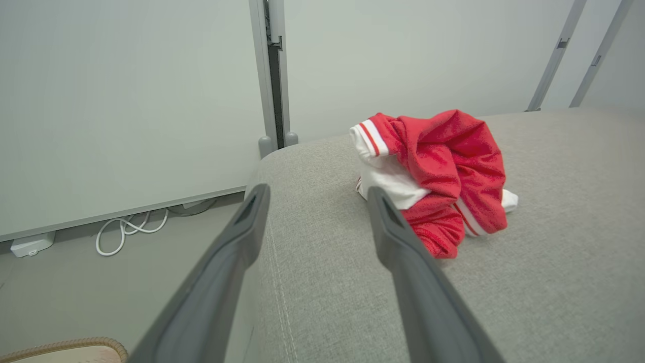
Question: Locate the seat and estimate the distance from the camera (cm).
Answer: (556, 278), 21 centimeters

